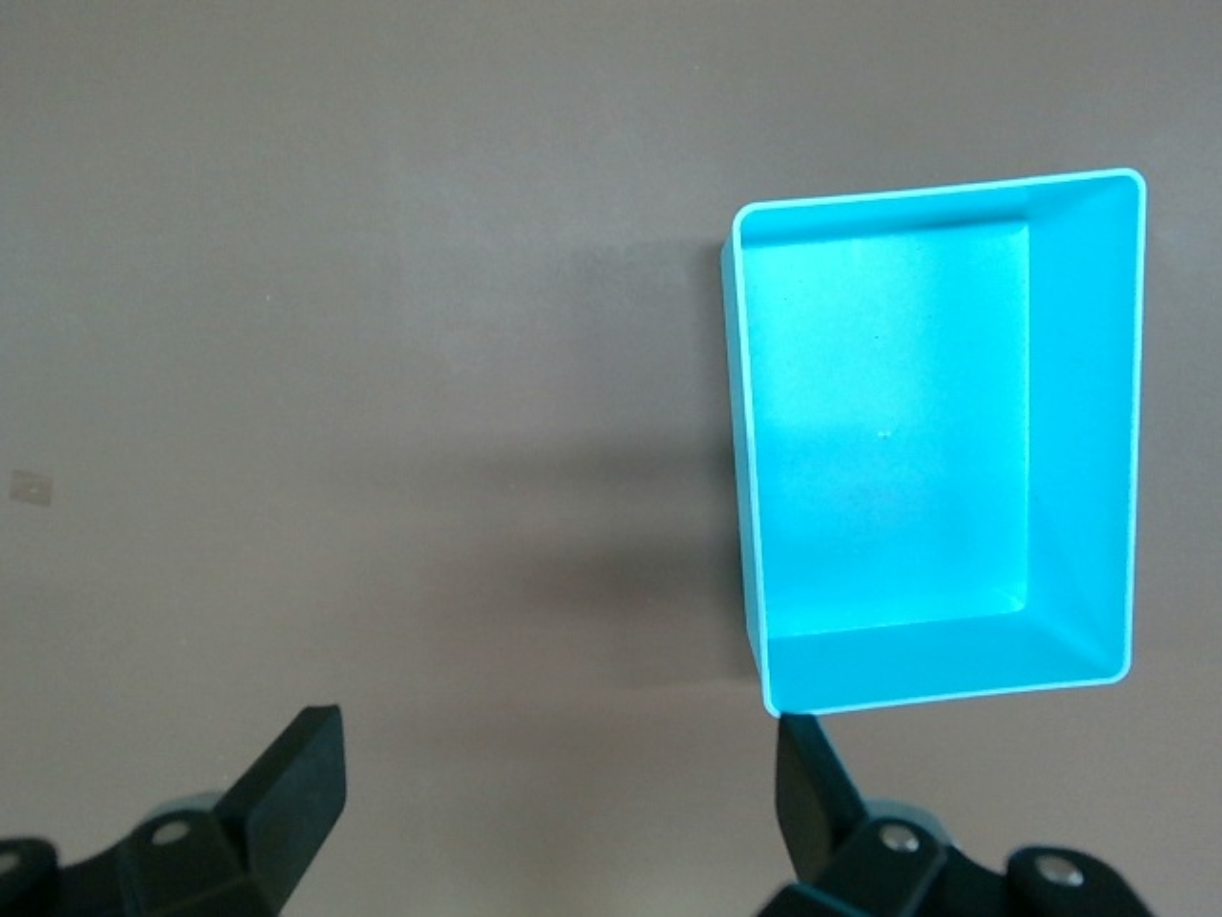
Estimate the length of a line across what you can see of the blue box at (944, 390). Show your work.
Real span: about 32.3 cm
Opposite edges: (931, 190), (965, 695)
Apparent span = sqrt((965 - 931)^2 + (695 - 190)^2) = 506 px
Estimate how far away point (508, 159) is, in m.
0.510
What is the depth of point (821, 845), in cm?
11.6
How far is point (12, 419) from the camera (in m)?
0.531
